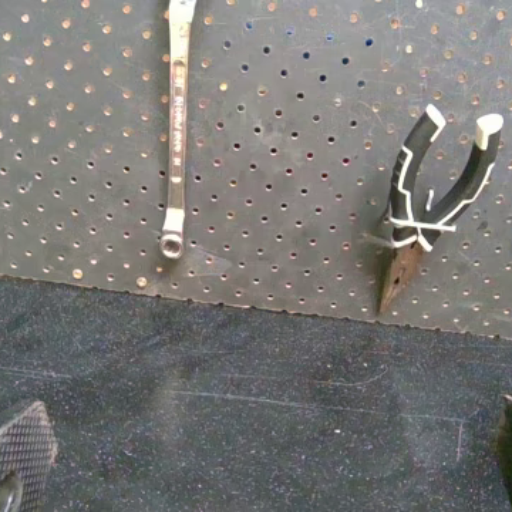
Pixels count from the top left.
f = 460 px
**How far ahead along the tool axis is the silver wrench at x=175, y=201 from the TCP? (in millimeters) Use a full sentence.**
The axial distance from the jaws to the silver wrench at x=175, y=201 is 257 mm.

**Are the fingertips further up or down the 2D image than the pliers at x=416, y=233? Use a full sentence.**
The fingertips are further down in the 2D image.

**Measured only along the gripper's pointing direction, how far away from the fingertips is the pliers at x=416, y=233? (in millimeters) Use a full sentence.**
The pliers at x=416, y=233 lies ahead of the gripper tips, along the gripper axis, by 223 mm.

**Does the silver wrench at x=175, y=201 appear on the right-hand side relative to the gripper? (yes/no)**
No

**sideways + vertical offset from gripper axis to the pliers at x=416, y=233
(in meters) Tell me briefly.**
It's 0.099 m to the right and 0.051 m down.

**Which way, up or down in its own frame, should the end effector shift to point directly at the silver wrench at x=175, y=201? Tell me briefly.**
Move down.

